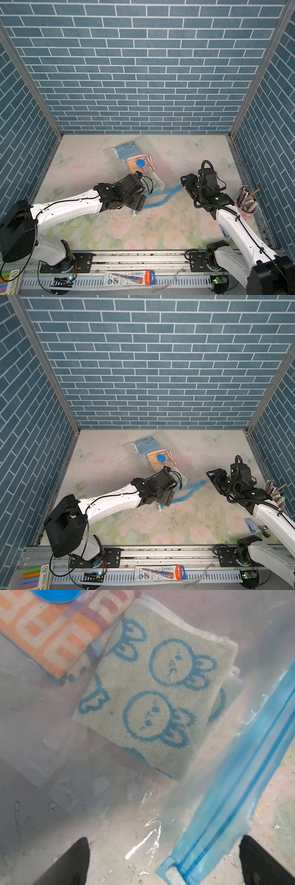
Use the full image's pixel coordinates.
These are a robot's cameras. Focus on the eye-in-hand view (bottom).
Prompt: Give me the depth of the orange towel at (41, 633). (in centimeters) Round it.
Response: ~18 centimeters

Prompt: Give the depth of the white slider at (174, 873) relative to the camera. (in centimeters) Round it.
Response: ~18 centimeters

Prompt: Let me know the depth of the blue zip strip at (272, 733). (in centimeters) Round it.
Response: ~20 centimeters

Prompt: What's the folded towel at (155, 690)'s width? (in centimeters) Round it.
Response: ~14 centimeters

